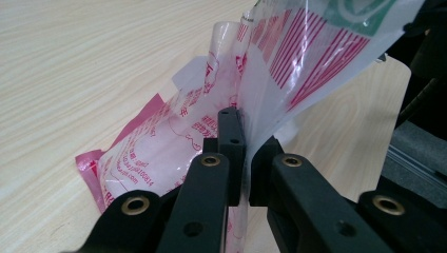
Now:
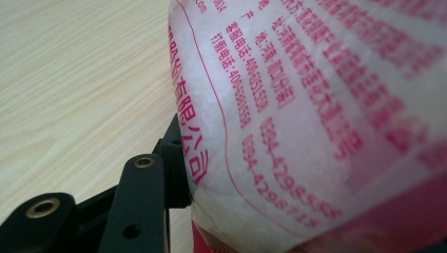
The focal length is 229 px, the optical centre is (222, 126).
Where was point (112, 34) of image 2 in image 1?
[62, 81]
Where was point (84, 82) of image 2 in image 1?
[34, 128]
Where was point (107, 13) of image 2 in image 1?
[57, 58]
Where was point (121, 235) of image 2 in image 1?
on the gripper
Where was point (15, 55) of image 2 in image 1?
out of view
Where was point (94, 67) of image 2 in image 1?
[44, 114]
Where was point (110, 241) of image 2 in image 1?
on the gripper
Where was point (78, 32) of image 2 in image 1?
[26, 75]
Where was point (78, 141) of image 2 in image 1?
[27, 186]
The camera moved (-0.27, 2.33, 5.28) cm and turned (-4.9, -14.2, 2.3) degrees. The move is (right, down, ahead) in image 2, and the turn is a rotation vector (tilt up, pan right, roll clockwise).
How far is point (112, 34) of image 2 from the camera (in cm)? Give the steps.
Match in image 1: (62, 81)
Lens distortion: small
Without the rotation = (62, 81) rotated by (4.9, 14.2, -2.3) degrees = (132, 72)
Disparity in y = 72 - 34 = 38 px
Pixels from centre = 72 - 126 = -54 px
Depth = (focal length * move down - pixels from centre * move ahead) / disparity = (229 * 2.33 - (-54) * 5.28) / 38 = (533.57 - (-285.12)) / 38 = 818.69 / 38 = 21.5 cm
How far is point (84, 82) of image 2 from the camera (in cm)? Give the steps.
Match in image 1: (34, 128)
Lens distortion: small
Without the rotation = (34, 128) rotated by (4.9, 14.2, -2.3) degrees = (114, 115)
Disparity in y = 115 - 82 = 33 px
Pixels from centre = 115 - 126 = -11 px
Depth = (focal length * move down - pixels from centre * move ahead) / disparity = (229 * 2.33 - (-11) * 5.28) / 33 = (533.57 - (-58.08)) / 33 = 591.65 / 33 = 17.9 cm
